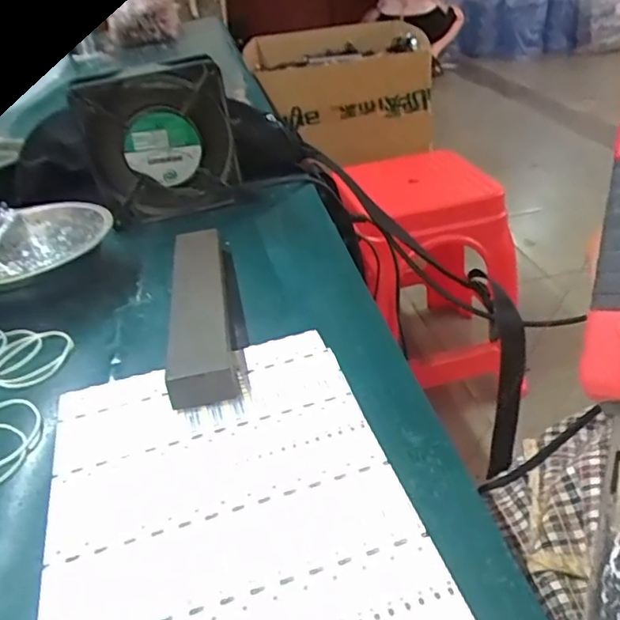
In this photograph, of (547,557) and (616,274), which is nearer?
(616,274)

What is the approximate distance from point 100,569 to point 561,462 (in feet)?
0.834

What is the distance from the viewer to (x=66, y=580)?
22.5 cm

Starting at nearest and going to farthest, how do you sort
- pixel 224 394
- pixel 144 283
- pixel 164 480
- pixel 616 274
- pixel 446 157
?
1. pixel 616 274
2. pixel 164 480
3. pixel 224 394
4. pixel 144 283
5. pixel 446 157

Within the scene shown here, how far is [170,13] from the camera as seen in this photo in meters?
1.305

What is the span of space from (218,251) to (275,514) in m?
0.236

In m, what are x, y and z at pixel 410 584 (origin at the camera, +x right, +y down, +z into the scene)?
(0.035, 0.095, 0.209)

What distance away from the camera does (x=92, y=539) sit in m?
0.238

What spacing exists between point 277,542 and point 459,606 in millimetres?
69

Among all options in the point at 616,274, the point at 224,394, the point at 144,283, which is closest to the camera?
the point at 616,274

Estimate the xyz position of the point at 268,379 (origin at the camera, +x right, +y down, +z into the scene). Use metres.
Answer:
(-0.022, 0.036, 0.311)

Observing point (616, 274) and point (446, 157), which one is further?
point (446, 157)

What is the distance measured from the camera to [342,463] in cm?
25.8

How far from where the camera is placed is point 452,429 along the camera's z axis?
4.240ft

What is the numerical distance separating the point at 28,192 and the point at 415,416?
0.434 meters

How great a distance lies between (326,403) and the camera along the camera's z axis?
291 millimetres

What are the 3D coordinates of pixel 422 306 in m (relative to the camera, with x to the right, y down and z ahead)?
(0.324, -0.010, 1.726)

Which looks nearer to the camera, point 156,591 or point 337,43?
point 156,591

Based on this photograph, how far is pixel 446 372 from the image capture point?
1216mm

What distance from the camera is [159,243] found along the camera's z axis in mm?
504

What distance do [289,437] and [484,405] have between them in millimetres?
1097

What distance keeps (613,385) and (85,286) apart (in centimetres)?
36.5

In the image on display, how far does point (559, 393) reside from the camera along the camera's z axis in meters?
1.379
